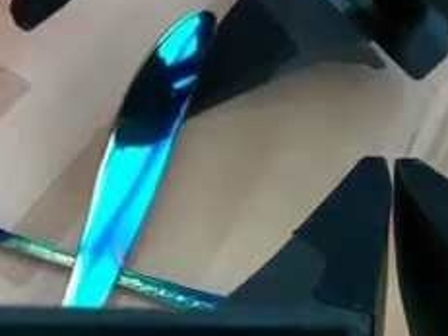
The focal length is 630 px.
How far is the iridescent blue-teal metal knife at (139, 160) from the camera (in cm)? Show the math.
Physical size ≈ 2.1 cm
Opposite edges: (105, 147), (163, 169)
Size in pixels = √((163 − 105)² + (169 − 147)²) = 62 px
Depth = focal length × physical size ÷ size in pixels = 630 × 2.1 ÷ 62 = 21.3 cm
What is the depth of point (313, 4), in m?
0.238
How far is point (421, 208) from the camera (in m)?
0.084
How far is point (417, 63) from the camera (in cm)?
25.4
